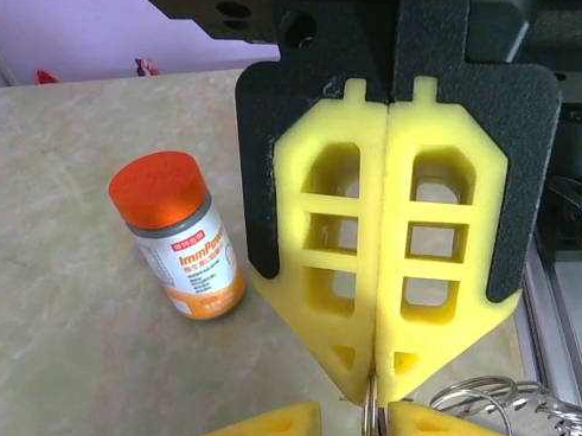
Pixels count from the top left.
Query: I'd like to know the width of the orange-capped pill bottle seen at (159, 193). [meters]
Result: Something like 0.049 meters.
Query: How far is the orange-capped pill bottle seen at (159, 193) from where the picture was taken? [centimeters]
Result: Somewhere near 25.5 centimeters.
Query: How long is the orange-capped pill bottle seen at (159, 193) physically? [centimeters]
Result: My estimate is 11.2 centimeters.
